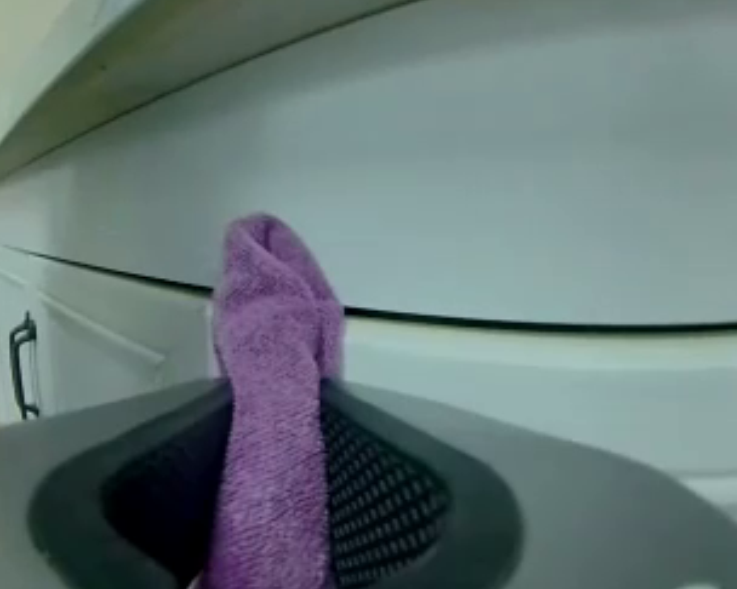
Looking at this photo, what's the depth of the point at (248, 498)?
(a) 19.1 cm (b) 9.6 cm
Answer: b
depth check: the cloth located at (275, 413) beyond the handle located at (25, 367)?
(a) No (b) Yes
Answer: a
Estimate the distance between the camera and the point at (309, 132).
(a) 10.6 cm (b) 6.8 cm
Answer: a
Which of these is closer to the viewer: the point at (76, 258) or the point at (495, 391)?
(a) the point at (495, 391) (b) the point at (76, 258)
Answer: a
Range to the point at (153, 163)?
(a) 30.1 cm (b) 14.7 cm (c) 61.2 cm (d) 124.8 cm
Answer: b
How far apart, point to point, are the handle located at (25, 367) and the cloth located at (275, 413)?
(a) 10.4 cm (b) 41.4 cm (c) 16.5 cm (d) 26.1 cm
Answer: b
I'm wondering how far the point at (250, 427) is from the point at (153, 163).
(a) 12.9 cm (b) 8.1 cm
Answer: a
